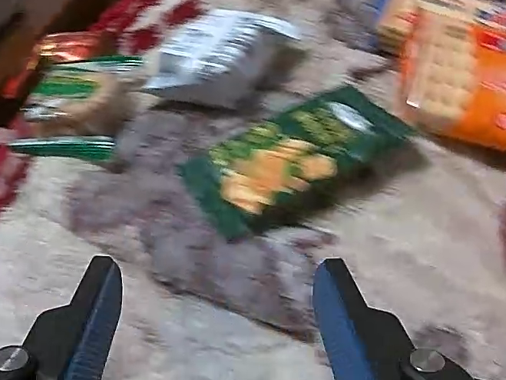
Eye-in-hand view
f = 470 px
Q: A hand sweeping in sideways from the right side of the frame would come level with which one first, the round biscuit pack or the silver pouch?
A: the silver pouch
Q: Which side of the silver pouch, left or right in the camera view, faces away from the round biscuit pack?
A: right
